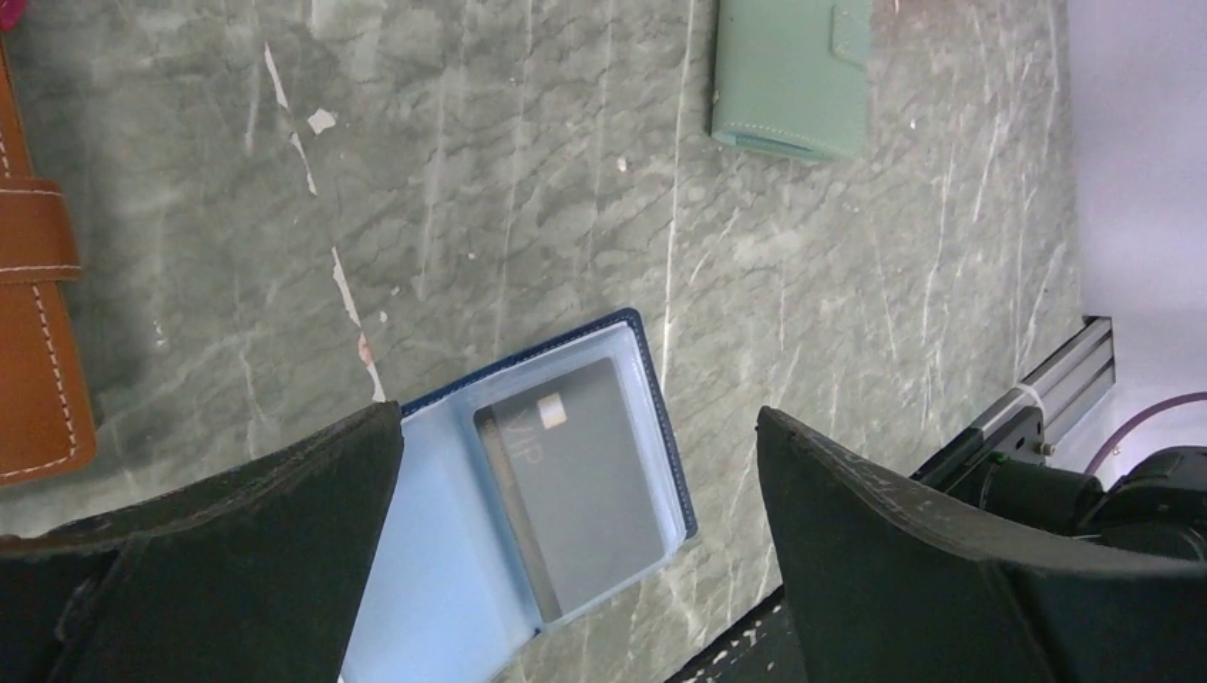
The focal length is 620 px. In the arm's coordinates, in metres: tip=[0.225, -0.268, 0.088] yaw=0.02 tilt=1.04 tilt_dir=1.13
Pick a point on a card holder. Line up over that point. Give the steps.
Card holder: at (543, 512)
Going straight down, the gripper lands at: (467, 396)
Error right in the picture ≈ 0.028 m
Error up in the picture ≈ -0.042 m
Picture right, in the arm's axes = (cos(yaw), sin(yaw)) = (cos(0.02), sin(0.02)) = (1.000, 0.020)
Picture up, in the arm's axes = (-sin(yaw), cos(yaw)) = (-0.020, 1.000)
Move = error right * picture right + error up * picture up = 0.028 * (1.000, 0.020) + (-0.042) * (-0.020, 1.000) = (0.029, -0.041) m
Goal = tip + move = (0.225, -0.268) + (0.029, -0.041) = (0.254, -0.309) m
Length of the move = sqrt(0.029^2 + (-0.041)^2) = 0.050 m
Lined up before the move (within 0.02 m)? 0.050 >= 0.02, so no
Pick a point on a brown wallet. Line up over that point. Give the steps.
Brown wallet: at (47, 437)
Going straight down, the gripper lands at: (467, 396)
Error right in the picture ≈ -0.101 m
Error up in the picture ≈ -0.003 m
Picture right, in the arm's axes = (cos(yaw), sin(yaw)) = (cos(0.02), sin(0.02)) = (1.000, 0.020)
Picture up, in the arm's axes = (-sin(yaw), cos(yaw)) = (-0.020, 1.000)
Move = error right * picture right + error up * picture up = -0.101 * (1.000, 0.020) + (-0.003) * (-0.020, 1.000) = (-0.101, -0.005) m
Goal = tip + move = (0.225, -0.268) + (-0.101, -0.005) = (0.124, -0.273) m
Length of the move = sqrt((-0.101)^2 + (-0.005)^2) = 0.101 m
Lined up before the move (within 0.02 m)? 0.101 >= 0.02, so no
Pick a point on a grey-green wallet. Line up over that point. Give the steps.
Grey-green wallet: at (790, 78)
Going straight down, the gripper lands at: (467, 396)
Error right in the picture ≈ 0.134 m
Error up in the picture ≈ 0.131 m
Picture right, in the arm's axes = (cos(yaw), sin(yaw)) = (cos(0.02), sin(0.02)) = (1.000, 0.020)
Picture up, in the arm's axes = (-sin(yaw), cos(yaw)) = (-0.020, 1.000)
Move = error right * picture right + error up * picture up = 0.134 * (1.000, 0.020) + 0.131 * (-0.020, 1.000) = (0.131, 0.134) m
Goal = tip + move = (0.225, -0.268) + (0.131, 0.134) = (0.356, -0.134) m
Length of the move = sqrt(0.131^2 + 0.134^2) = 0.187 m
Lined up before the move (within 0.02 m)? 0.187 >= 0.02, so no
